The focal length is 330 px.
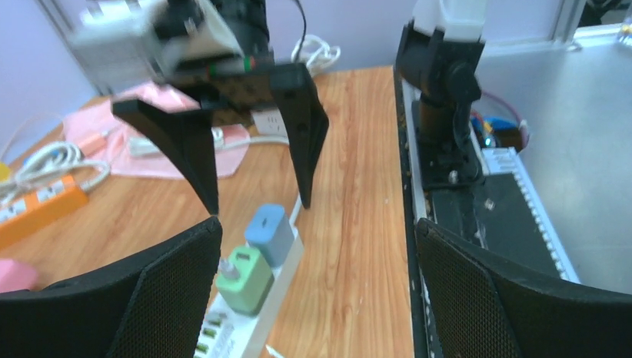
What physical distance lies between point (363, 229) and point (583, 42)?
1.882 ft

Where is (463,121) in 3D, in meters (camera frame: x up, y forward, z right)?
(0.069, 0.397, 0.177)

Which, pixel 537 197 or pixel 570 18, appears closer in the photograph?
pixel 537 197

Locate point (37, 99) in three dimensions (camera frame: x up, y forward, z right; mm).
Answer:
(164, 687, -579)

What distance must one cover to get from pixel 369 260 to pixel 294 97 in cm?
19.6

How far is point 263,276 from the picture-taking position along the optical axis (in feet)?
0.897

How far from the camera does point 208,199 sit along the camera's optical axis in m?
0.282

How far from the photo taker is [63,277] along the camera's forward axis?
383 mm

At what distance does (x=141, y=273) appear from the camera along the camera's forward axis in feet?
0.274

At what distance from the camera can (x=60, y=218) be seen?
467 mm

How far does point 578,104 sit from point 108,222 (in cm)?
67.2

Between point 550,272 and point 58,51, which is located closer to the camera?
point 550,272

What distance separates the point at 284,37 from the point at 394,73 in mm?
245

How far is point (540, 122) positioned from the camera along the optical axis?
1.465 feet

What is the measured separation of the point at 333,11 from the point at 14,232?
0.629 metres

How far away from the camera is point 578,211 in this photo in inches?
12.99

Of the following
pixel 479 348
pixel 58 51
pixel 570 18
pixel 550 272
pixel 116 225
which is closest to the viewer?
pixel 479 348

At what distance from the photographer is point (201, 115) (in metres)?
0.260

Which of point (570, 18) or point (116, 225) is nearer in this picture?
point (116, 225)

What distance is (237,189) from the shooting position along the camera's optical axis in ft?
1.477

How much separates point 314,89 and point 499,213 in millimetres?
247

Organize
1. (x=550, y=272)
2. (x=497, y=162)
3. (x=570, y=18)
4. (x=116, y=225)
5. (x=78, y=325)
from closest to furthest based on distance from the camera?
(x=78, y=325), (x=550, y=272), (x=497, y=162), (x=116, y=225), (x=570, y=18)

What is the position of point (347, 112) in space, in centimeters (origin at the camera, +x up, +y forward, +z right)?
(11.0, 55.0, 5.3)
